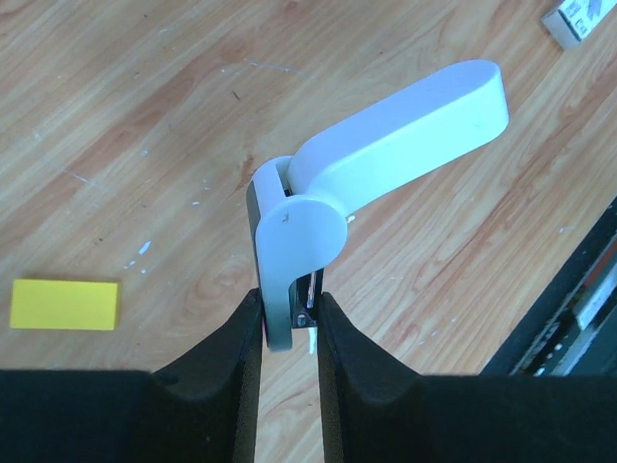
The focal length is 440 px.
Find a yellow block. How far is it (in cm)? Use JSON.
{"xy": [52, 305], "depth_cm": 22.0}
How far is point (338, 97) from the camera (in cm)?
27.8
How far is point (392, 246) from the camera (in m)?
0.281
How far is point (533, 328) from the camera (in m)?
0.318
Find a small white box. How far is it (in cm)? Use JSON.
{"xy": [573, 19], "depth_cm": 31.0}
